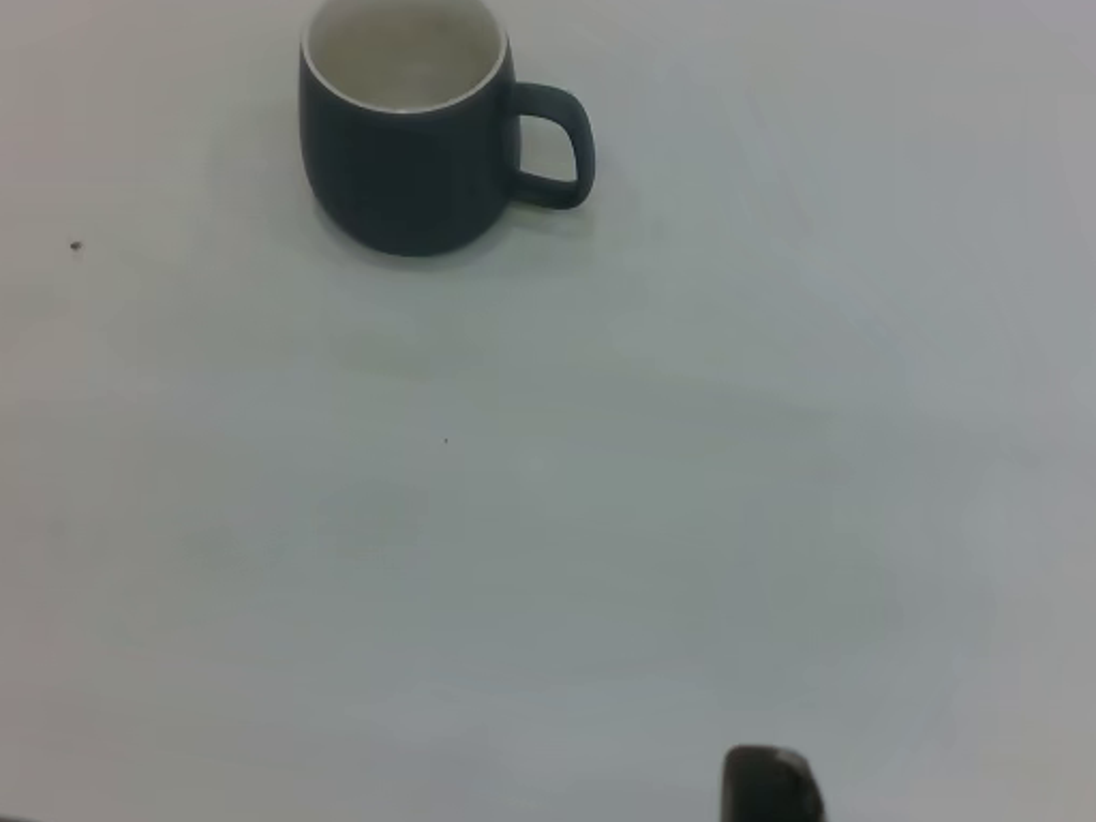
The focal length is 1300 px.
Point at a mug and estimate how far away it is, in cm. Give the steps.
Location: (399, 116)
Opposite edges: (303, 150), (515, 77)
Size in the image = sqrt((515 - 303)^2 + (150 - 77)^2) = 224 px
True size: about 9.5 cm
Depth = focal length * true size / size in the image = 1300 * 9.5 / 224 = 55.1 cm
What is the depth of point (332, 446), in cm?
52.9
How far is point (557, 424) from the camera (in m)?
0.539
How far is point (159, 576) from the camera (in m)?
0.499
